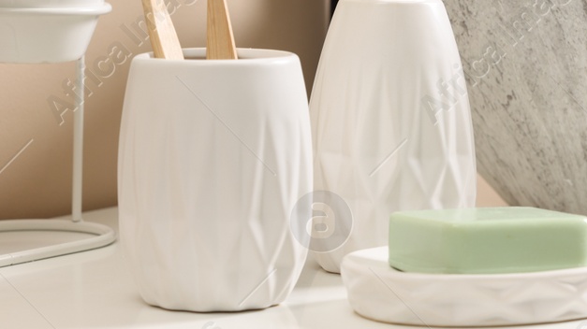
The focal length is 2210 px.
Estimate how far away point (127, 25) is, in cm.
116.5
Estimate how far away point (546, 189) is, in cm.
114.1
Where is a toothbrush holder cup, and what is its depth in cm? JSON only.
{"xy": [214, 178], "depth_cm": 92.8}
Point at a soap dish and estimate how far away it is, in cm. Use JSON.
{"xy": [487, 291], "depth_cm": 92.2}
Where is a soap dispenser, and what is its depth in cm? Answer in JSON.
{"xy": [386, 85], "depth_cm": 100.6}
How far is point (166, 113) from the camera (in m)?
0.929
